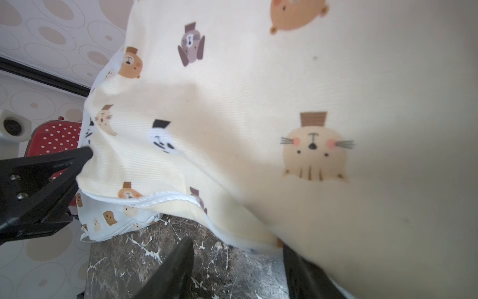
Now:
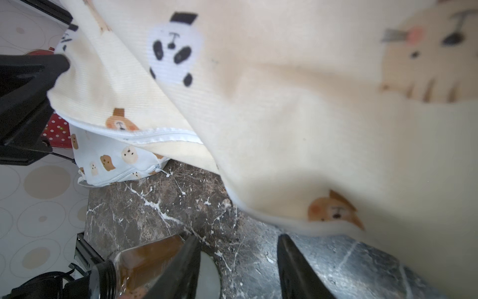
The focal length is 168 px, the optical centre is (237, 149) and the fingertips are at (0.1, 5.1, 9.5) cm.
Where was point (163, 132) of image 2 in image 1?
[161, 195]
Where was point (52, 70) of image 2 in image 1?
[80, 160]
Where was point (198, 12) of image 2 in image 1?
[170, 120]
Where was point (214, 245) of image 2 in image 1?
[211, 289]
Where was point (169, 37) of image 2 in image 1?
[155, 138]
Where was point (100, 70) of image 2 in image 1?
[113, 156]
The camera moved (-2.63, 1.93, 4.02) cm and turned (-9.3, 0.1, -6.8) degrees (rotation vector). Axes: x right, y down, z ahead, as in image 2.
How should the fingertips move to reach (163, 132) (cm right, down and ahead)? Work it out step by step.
Same point in image 1: (161, 195)
Lens distortion: small, but non-square pixels can throw off triangulation
Depth by eye ≈ 13.2 cm
Right of the camera = (x - centre x) · depth / focal length = (163 - 237) · 13.2 / 168 = -5.8 cm
Down from the camera = (y - centre y) · depth / focal length = (132 - 149) · 13.2 / 168 = -1.3 cm
From the fingertips = (right, down, depth) - fingertips = (-5.8, -1.3, 13.2) - (0.1, 5.1, 9.5) = (-5.9, -6.4, 3.7) cm
Is that point where the fingertips would close? no
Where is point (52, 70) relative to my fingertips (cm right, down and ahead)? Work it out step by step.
Same point in image 1: (80, 160)
Lens distortion: small, but non-square pixels can throw off triangulation
Depth by eye ≈ 14.6 cm
Right of the camera ≈ -16.2 cm
Down from the camera ≈ -6.4 cm
From the fingertips = (right, down, depth) - fingertips = (-16.2, -6.4, 14.6) - (0.1, 5.1, 9.5) = (-16.3, -11.5, 5.1) cm
Is that point where the fingertips would close? no
